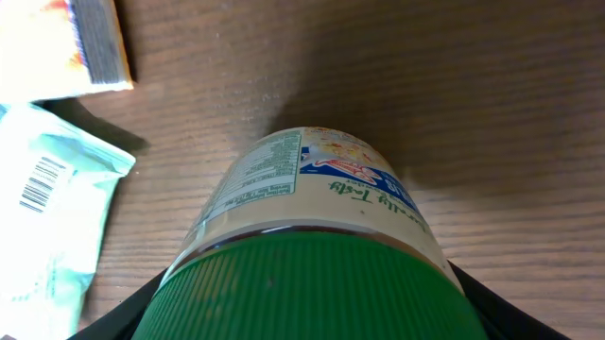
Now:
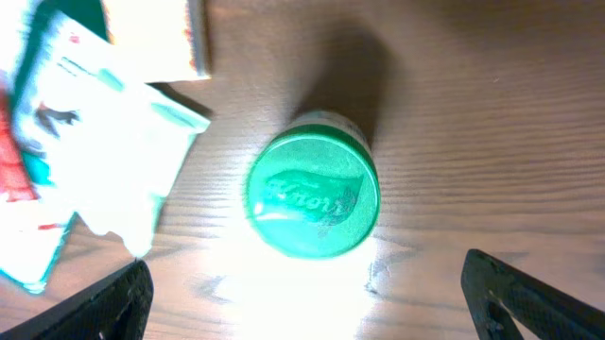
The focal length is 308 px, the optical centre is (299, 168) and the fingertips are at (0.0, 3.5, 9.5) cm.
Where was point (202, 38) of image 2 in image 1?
[113, 22]
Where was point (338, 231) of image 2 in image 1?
out of view
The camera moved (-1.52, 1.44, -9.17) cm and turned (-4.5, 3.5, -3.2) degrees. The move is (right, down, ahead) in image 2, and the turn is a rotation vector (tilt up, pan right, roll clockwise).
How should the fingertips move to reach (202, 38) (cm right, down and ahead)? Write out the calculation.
Same point in image 1: (113, 22)
Lens distortion: small
Corrected for the turn = (113, 22) rotated by (4.5, -3.5, 3.2) degrees = (87, -27)
Shift in x = 87 - 202 = -115 px
Pixels from centre = 87 - 299 = -212 px
Depth = (focal length * move right - pixels from centre * move ahead) / shift = (308 * (-1.52) - (-212) * (-9.17)) / (-115) = (-468.16 - 1944.04) / (-115) = -2412.2 / (-115) = 21.0 cm
Right of the camera ~ -6.7 cm
Down from the camera ~ -9.0 cm
Offset = (right, down, depth) - fingertips = (-6.7, -9.0, 21.0) - (0.0, 3.5, 9.5) = (-6.7, -12.5, 11.5) cm
If I closed now, would that point be between the fingertips? no
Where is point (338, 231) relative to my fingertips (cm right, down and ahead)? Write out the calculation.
Same point in image 1: out of view, so can't triangulate
Depth by eye ~ 14.6 cm
Right of the camera = (x - centre x) * depth / focal length = (338 - 299) * 14.6 / 308 = 1.8 cm
Down from the camera = (y - centre y) * depth / focal length = (231 - 168) * 14.6 / 308 = 3.0 cm
Offset = (right, down, depth) - fingertips = (1.8, 3.0, 14.6) - (0.0, 3.5, 9.5) = (1.8, -0.5, 5.1) cm
If I closed now, would that point be between the fingertips? no
